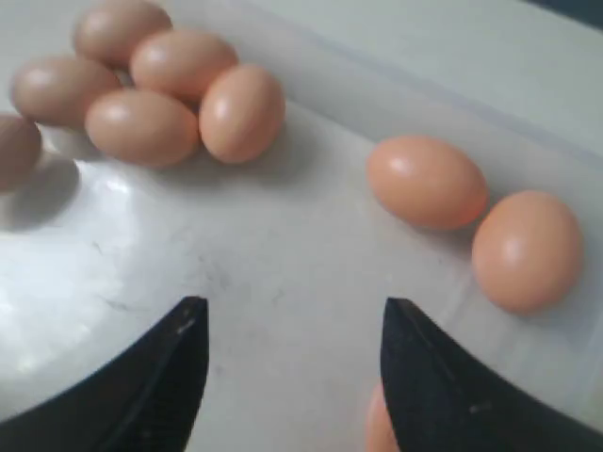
Is the point at column 531, row 300 or is the point at column 155, row 407 the farther one from the camera?
the point at column 531, row 300
Is the distance from the camera to the point at column 149, row 356 greater than the distance to the point at column 553, row 243?
no
What's the depth of the point at column 484, row 376 in this frame?
about 8.1 cm
Roughly how far is the point at column 155, row 407 from the point at column 531, row 300 in the actual scene?
about 16.1 cm
Compute the depth of the point at column 453, row 185 in camera coordinates.
about 20.4 cm
